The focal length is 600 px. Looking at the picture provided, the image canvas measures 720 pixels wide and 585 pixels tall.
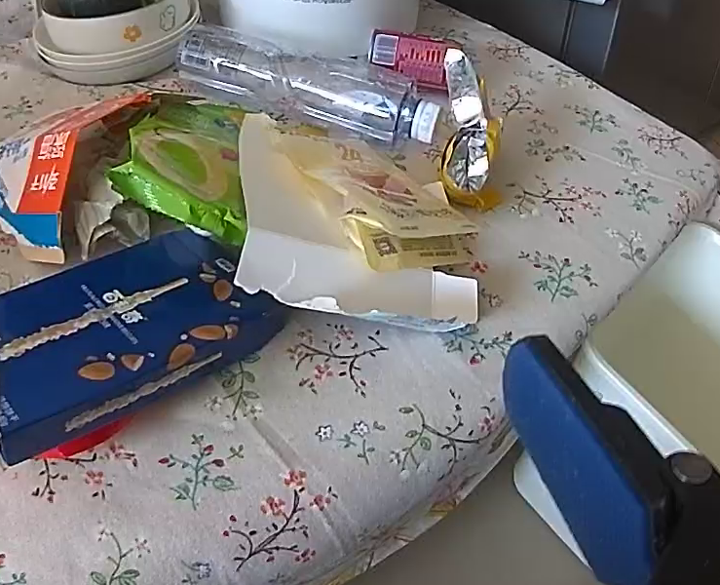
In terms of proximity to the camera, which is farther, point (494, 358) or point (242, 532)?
point (494, 358)

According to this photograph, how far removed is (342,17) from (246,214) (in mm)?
272

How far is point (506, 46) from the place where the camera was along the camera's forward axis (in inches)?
24.00

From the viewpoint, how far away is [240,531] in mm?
272

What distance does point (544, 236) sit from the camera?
416 mm

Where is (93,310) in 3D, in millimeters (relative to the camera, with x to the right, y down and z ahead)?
(-136, 13, 289)

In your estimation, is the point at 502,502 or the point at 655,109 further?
the point at 655,109

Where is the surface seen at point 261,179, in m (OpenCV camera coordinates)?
(-0.062, -0.071, 0.370)

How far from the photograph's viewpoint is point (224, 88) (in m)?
0.470

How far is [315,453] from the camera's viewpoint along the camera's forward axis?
0.301 metres

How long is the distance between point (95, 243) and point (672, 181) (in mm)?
461

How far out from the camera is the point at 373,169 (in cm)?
40.9

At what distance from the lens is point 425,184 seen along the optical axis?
17.64 inches

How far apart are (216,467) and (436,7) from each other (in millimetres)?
595

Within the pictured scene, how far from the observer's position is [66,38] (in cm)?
46.1

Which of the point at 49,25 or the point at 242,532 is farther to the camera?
the point at 49,25

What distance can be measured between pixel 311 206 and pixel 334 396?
0.118 meters
